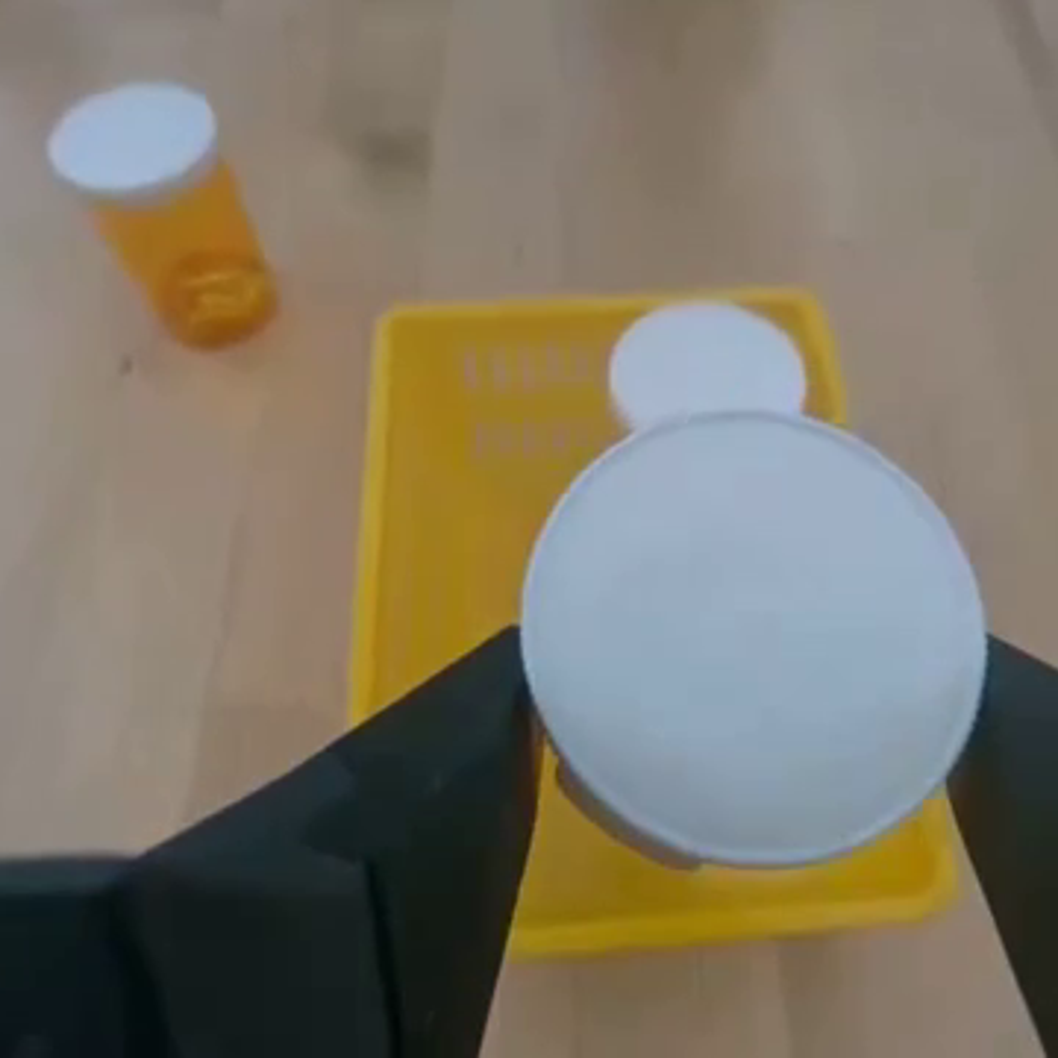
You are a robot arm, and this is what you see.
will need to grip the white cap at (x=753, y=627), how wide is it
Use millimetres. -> 46
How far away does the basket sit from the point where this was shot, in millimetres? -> 262
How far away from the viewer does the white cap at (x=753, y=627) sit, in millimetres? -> 97
